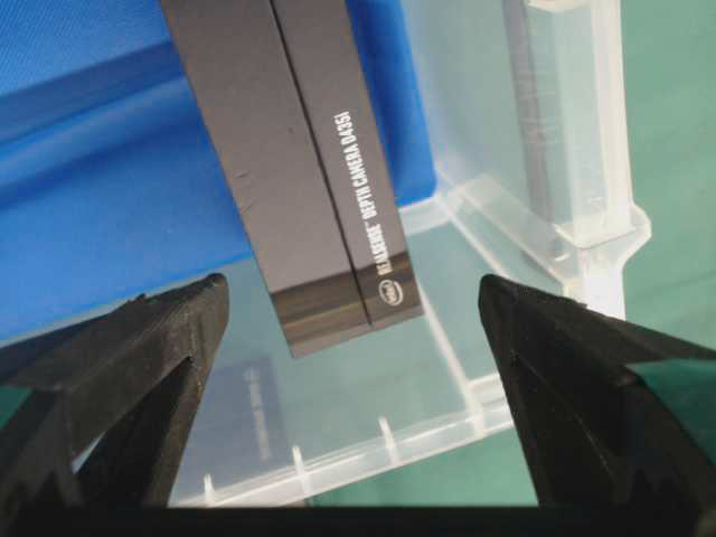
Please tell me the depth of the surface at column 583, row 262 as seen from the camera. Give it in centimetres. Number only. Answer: 21.9
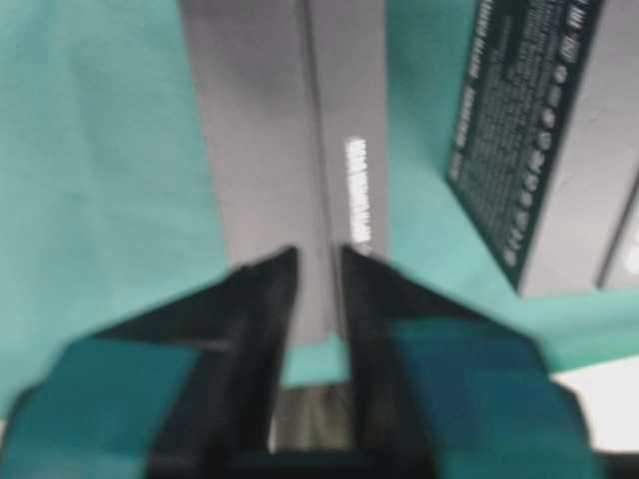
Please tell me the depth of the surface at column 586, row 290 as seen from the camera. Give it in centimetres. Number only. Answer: 24.9
